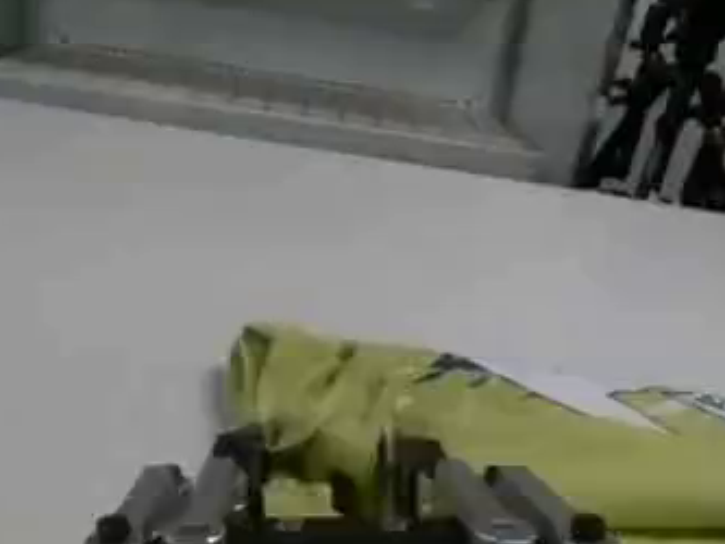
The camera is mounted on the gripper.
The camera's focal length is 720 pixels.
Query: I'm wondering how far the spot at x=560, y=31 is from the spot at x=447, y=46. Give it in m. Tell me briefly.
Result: Somewhere around 0.22 m.
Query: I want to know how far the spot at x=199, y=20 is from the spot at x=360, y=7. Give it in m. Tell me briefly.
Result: Roughly 0.30 m in a straight line.
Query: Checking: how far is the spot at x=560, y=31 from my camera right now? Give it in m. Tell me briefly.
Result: Depth: 1.25 m.
